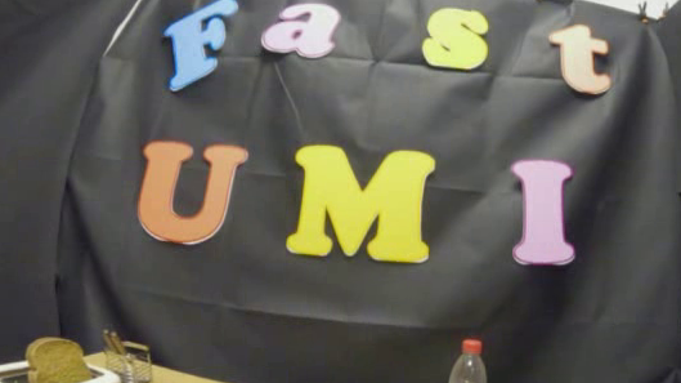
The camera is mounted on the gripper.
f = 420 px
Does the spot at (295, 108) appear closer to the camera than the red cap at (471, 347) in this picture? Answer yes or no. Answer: No.
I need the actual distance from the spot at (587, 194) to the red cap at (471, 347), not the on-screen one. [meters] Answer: 0.613
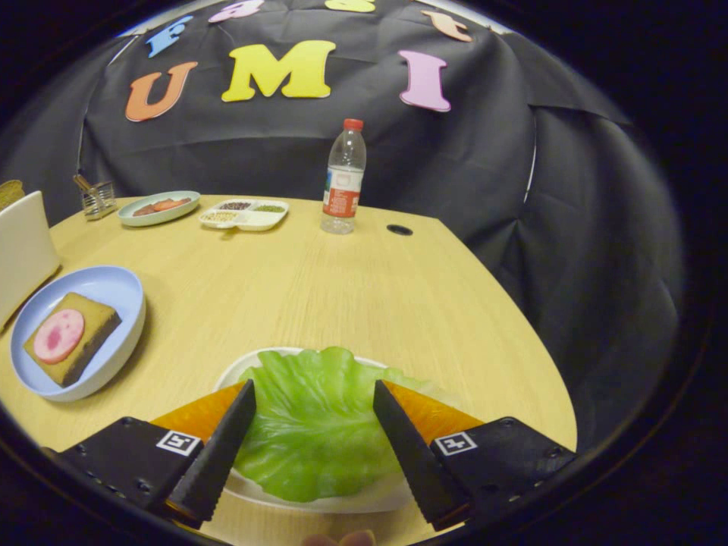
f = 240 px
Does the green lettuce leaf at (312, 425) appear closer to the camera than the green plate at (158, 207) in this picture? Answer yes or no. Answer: Yes.
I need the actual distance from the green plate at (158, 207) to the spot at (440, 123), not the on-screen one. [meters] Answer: 0.855
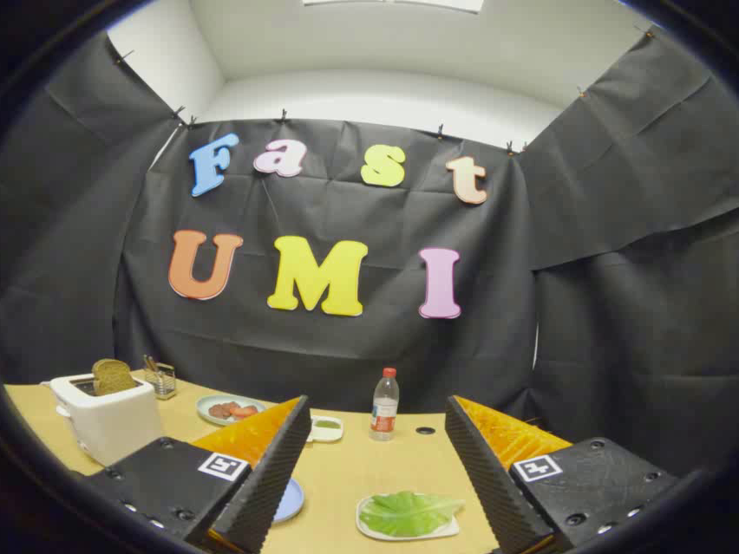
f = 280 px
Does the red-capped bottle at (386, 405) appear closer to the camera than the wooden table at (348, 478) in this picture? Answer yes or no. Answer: No.
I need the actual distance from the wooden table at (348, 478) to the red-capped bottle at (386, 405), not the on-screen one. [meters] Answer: 0.241
